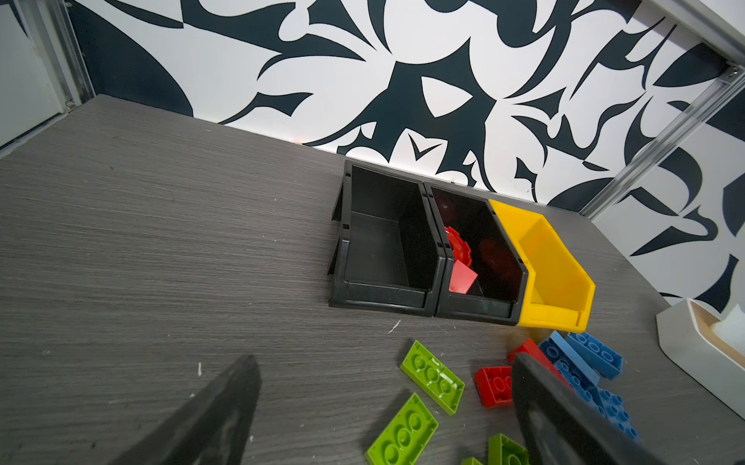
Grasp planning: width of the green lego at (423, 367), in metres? Around 0.033 metres
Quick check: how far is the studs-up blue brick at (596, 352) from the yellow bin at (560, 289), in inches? Around 3.4 inches
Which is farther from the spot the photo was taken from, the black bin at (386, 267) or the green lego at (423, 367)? The black bin
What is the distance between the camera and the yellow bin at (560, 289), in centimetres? Around 40.5 centimetres
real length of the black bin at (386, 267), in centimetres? Around 18.8 centimetres
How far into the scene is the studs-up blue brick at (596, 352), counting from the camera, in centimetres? Around 36.0 centimetres
